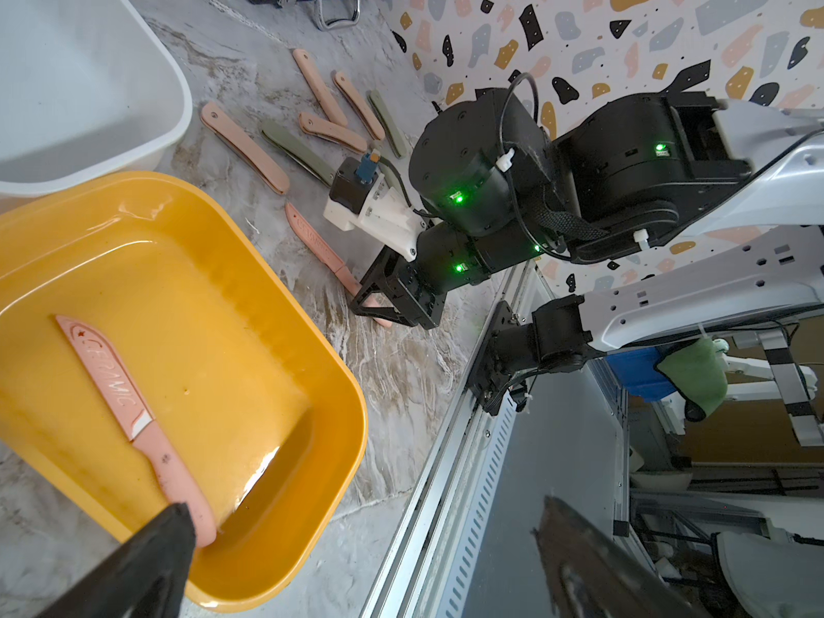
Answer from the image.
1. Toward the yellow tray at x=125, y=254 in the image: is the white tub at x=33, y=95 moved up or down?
down
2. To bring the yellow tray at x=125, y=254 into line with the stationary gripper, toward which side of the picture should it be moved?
right
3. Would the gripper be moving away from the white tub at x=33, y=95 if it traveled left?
no
